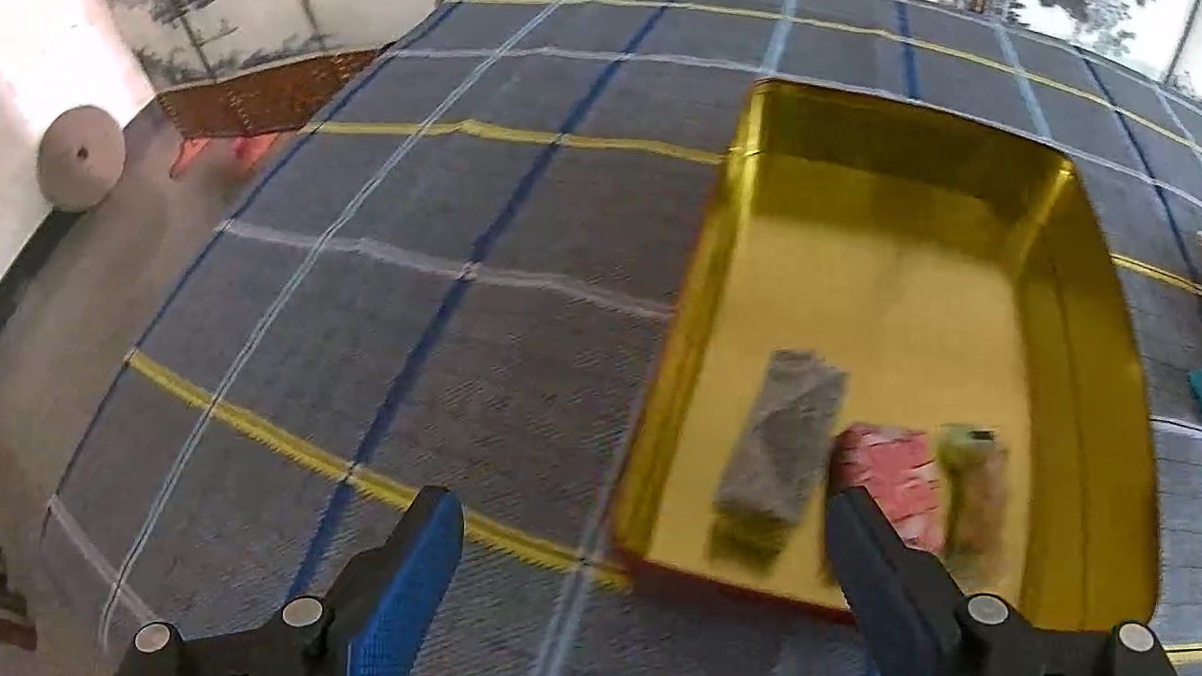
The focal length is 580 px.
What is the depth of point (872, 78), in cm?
34.9
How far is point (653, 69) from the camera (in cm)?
36.1
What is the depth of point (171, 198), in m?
1.48
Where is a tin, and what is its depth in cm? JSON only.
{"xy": [1103, 361], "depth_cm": 18.0}
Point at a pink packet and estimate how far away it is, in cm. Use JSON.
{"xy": [888, 483], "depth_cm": 16.4}
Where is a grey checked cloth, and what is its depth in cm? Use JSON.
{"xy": [422, 305], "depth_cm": 25.1}
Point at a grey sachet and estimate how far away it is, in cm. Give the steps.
Location: (781, 445)
Endpoints: (745, 423), (826, 456)
Span in pixels = sqrt((826 - 745)^2 + (456 - 423)^2) = 87 px
Real span: about 2.6 cm
Depth = focal length * real span / span in pixels = 580 * 2.6 / 87 = 17.3 cm
